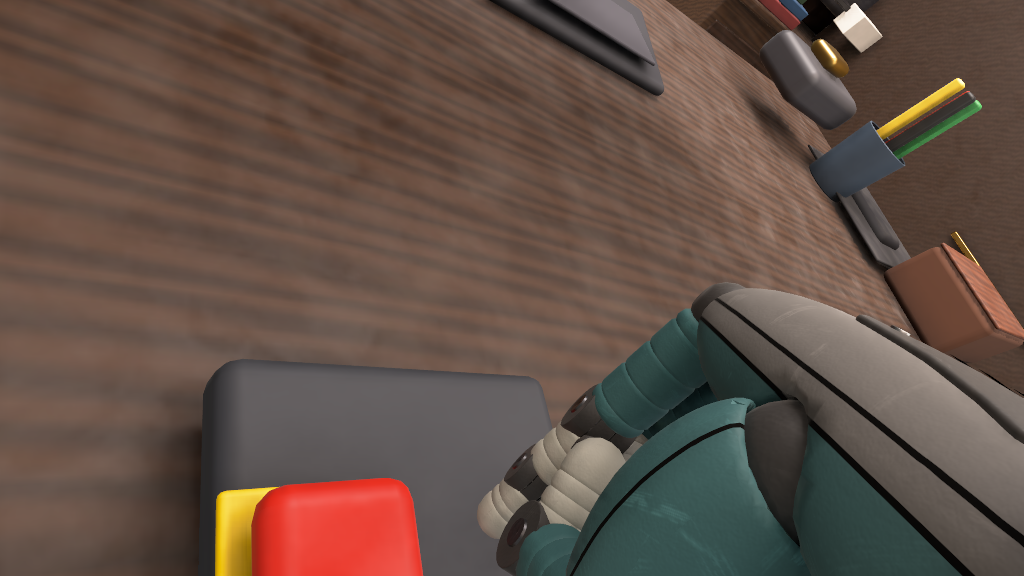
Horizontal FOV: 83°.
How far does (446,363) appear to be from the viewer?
286mm

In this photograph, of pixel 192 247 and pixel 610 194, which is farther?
pixel 610 194

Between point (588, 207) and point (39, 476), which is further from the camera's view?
point (588, 207)

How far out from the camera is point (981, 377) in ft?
0.221

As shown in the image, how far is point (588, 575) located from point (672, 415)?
2.46 inches

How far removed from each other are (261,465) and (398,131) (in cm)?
23.3

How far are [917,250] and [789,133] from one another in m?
1.091

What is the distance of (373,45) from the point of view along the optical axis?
0.380 metres

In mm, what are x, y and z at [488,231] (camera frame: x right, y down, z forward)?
(-14, -35, 359)

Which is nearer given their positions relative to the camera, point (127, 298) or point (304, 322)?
point (127, 298)

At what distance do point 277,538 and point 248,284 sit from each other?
13.0 cm

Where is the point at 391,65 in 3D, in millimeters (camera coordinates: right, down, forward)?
(-79, -146, 382)

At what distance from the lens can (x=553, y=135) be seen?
474 mm

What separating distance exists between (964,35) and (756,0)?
65.2cm

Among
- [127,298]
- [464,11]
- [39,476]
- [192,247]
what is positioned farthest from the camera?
[464,11]

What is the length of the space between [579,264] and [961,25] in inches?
82.27

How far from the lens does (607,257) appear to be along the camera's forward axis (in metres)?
0.432

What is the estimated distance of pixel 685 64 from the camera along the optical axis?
83.2 centimetres

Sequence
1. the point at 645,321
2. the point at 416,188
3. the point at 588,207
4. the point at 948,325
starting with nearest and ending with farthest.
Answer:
the point at 416,188 → the point at 645,321 → the point at 588,207 → the point at 948,325

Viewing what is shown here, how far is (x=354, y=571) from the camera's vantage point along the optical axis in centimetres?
14.6

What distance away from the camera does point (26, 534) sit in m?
0.162

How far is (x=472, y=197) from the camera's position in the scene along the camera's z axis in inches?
14.40

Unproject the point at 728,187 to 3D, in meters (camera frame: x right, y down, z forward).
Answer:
(0.254, -0.118, 0.683)
